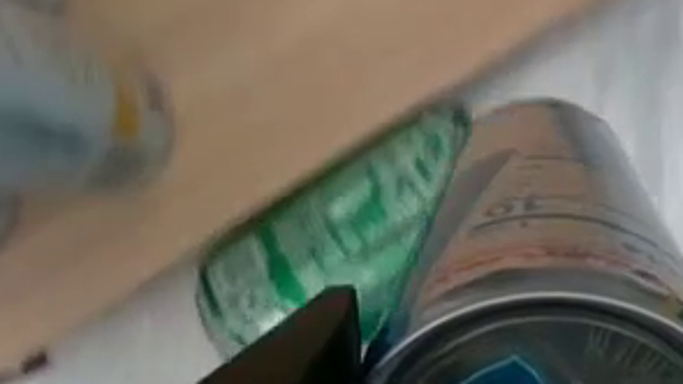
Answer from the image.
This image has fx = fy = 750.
> Which is closer to the camera if you compare the point at (197, 179) and the point at (612, 343)?
the point at (612, 343)
> Where along the depth axis is the point at (195, 5), counting from the camera? Round it.
29 centimetres
> Looking at this photo, what's the depth of the point at (8, 220)? Round it.
30 centimetres
> What's the depth to the point at (241, 371)? Round it.
8 centimetres
